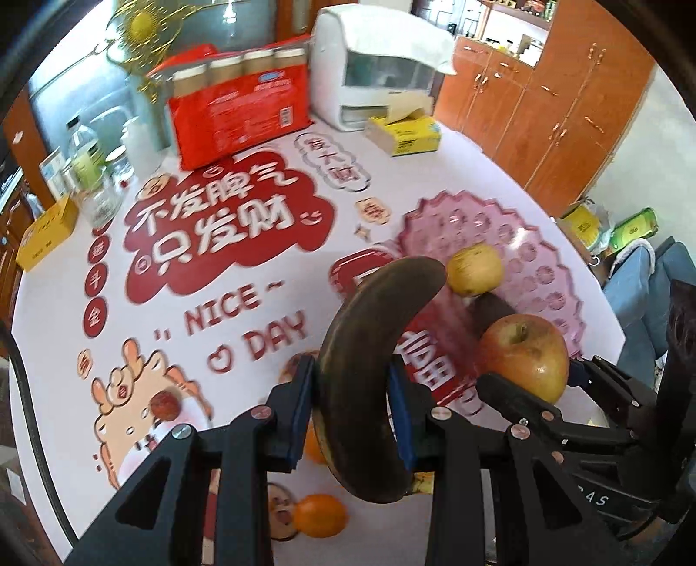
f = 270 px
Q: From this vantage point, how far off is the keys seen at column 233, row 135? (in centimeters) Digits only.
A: no keys in this image
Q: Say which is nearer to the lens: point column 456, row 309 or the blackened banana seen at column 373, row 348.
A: blackened banana seen at column 373, row 348
